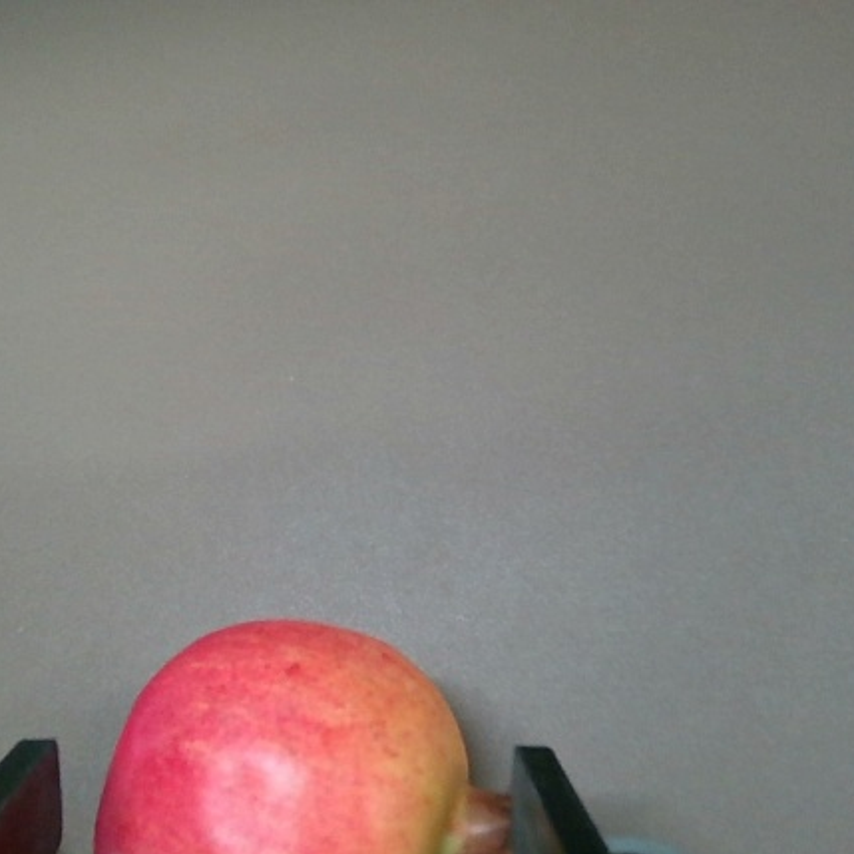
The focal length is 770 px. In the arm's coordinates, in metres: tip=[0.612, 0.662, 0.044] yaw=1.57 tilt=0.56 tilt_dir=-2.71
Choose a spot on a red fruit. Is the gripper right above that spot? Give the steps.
Red fruit: at (287, 811)
Where the gripper would land: (292, 761)
Offset right in the image ≈ 0.005 m
Offset up in the image ≈ -0.010 m
Image right, in the arm's axes = (cos(yaw), sin(yaw)) = (cos(1.57), sin(1.57)) = (0.001, 1.000)
Image up, in the arm's axes = (-sin(yaw), cos(yaw)) = (-1.000, 0.001)
Move = offset right × image right + offset up × image up = 0.005 × (0.001, 1.000) + (-0.010) × (-1.000, 0.001) = (0.010, 0.005) m
Target = tip + move = (0.612, 0.662) + (0.010, 0.005) = (0.622, 0.667) m
Distance to move = √(0.010² + 0.005²) = 0.011 m
Lined up (within 0.02 m)? 0.011 < 0.02, so yes
